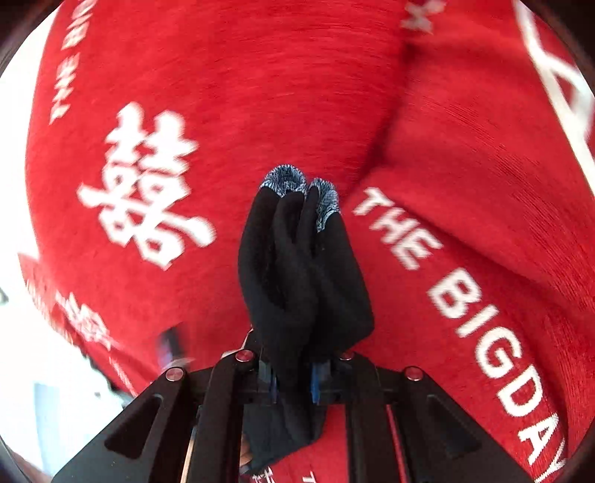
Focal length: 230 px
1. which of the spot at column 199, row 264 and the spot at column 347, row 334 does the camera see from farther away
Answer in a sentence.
Of the spot at column 199, row 264 and the spot at column 347, row 334, the one with the larger depth is the spot at column 199, row 264.
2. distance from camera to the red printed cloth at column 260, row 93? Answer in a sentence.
The photo places the red printed cloth at column 260, row 93 at a depth of 0.174 m.
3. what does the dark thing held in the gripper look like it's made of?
soft knit fabric
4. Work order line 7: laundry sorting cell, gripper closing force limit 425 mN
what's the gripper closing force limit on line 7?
The limit on line 7 is 425 mN.
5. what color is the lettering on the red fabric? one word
White
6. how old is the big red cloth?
Can't tell the cloth's age from a photo.
